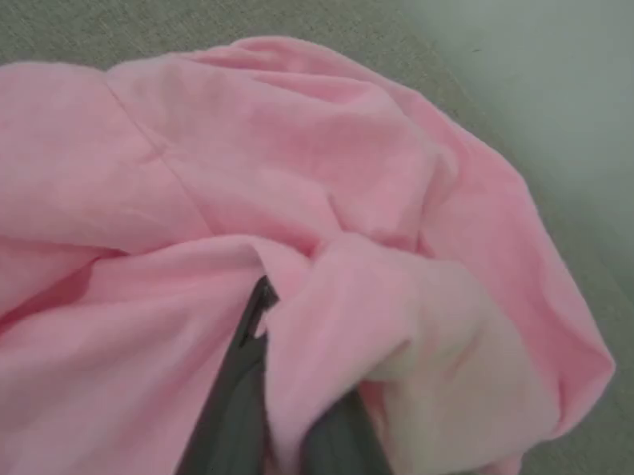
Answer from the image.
Find the real distance, not the image one, between point column 631, row 240 and point column 508, row 95. -> 146 millimeters
How far is point column 615, row 128 from where the picture was taken? -> 270 millimeters
How far off is point column 499, row 45 from point column 615, row 128? -> 95 millimeters
distance camera point column 631, row 240 -> 317 millimeters
